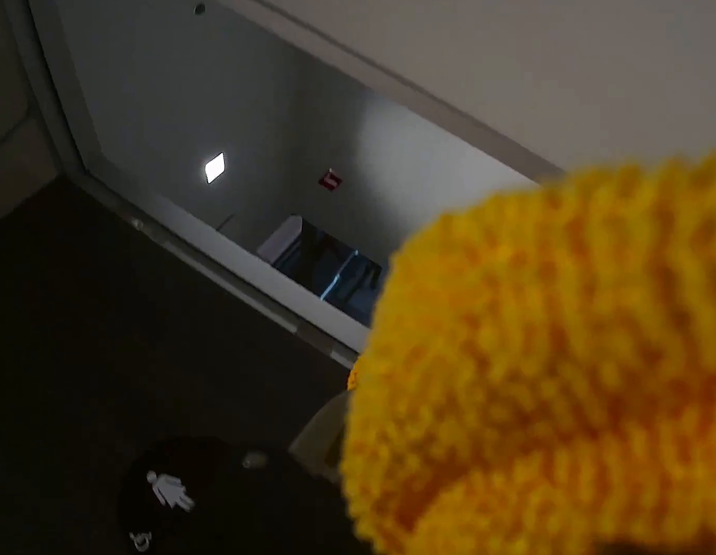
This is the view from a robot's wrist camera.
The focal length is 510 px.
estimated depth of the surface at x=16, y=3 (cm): 103.3
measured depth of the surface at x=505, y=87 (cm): 50.5
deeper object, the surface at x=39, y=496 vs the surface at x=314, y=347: surface at x=314, y=347
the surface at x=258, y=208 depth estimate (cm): 351.7
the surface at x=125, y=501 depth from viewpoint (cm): 108.6
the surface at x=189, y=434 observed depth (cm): 118.7
